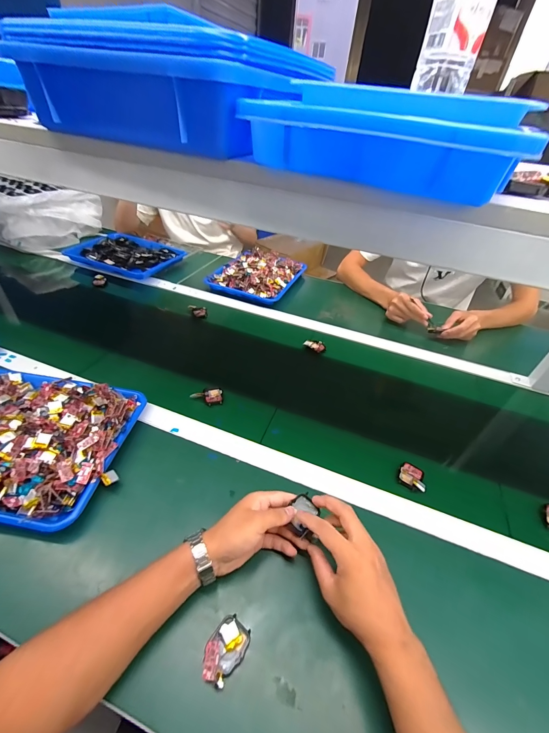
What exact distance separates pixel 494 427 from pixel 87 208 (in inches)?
57.86

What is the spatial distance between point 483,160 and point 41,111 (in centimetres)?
39.8

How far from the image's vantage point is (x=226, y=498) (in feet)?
1.51

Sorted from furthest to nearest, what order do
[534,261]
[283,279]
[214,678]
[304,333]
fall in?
[283,279] → [304,333] → [214,678] → [534,261]

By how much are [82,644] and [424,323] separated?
868 mm

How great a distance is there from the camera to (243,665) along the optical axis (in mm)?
332

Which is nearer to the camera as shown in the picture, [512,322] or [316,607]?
[316,607]

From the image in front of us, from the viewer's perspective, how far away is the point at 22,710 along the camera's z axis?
0.26 meters

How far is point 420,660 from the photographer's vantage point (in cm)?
28.5

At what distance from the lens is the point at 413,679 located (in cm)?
27.5

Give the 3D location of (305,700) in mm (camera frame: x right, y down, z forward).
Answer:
(32, 344, 316)

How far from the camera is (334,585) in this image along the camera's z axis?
1.093 ft

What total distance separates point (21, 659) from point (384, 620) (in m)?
0.34

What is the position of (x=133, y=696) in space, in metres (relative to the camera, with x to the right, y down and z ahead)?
(-0.139, 0.323, 0.300)

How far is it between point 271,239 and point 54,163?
6.754ft

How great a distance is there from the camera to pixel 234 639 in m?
0.34

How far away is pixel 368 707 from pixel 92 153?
0.64 metres

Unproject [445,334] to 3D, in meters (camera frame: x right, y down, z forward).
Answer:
(0.446, -0.083, 0.800)

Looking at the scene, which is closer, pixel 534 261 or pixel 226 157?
pixel 534 261

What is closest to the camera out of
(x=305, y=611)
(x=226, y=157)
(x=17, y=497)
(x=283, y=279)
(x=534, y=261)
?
(x=534, y=261)

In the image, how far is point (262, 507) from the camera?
39.5 cm

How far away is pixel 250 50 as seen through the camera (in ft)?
0.79

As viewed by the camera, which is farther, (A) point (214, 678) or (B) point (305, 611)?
(B) point (305, 611)
